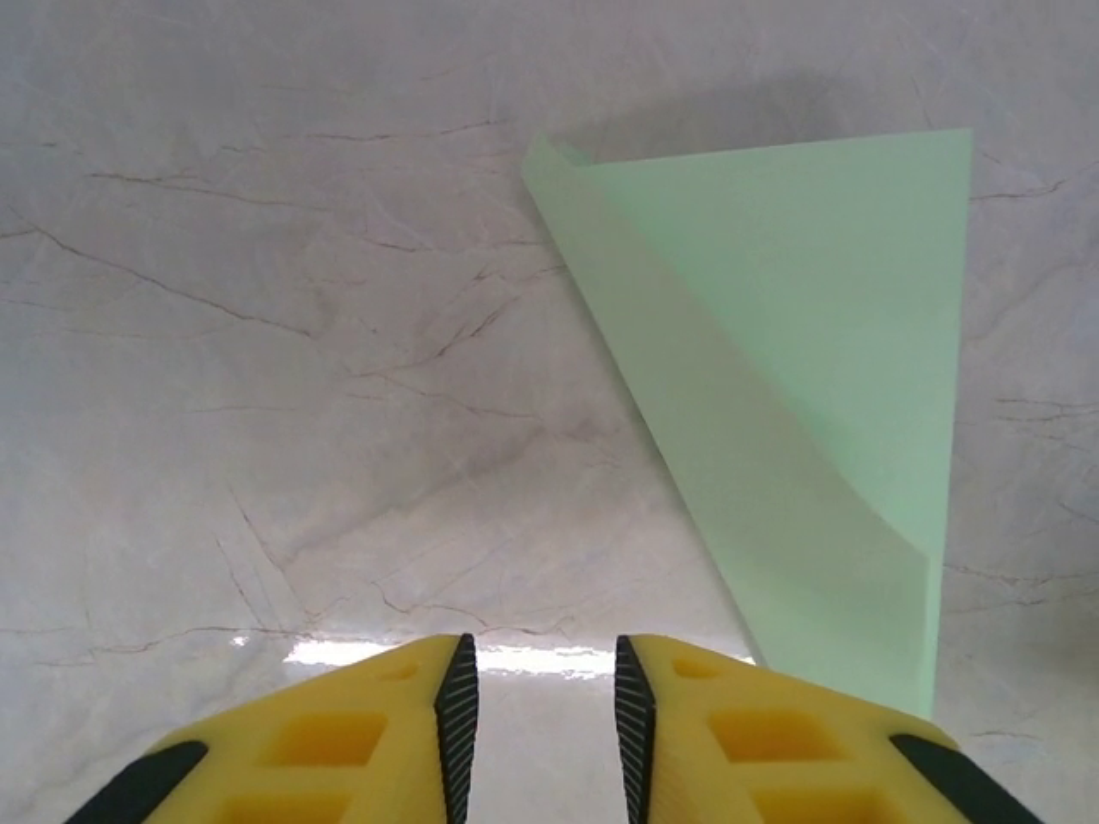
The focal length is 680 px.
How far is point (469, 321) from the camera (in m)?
0.148
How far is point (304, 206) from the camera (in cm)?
14.3
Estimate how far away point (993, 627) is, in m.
0.166
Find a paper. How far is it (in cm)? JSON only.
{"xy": [773, 290], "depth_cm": 15.3}
